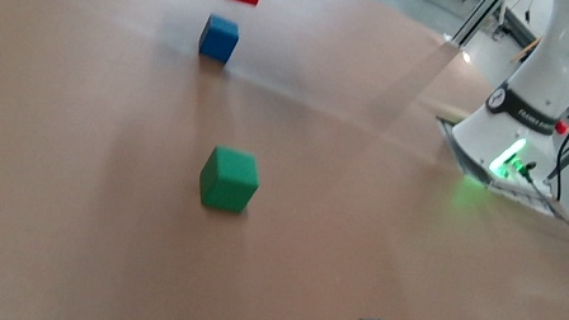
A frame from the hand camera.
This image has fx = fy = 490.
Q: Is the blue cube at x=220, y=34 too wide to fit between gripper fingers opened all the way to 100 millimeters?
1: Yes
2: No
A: 2
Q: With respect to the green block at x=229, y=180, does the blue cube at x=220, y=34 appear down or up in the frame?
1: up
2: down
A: 1
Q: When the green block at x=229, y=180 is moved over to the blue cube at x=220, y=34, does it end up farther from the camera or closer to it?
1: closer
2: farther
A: 2
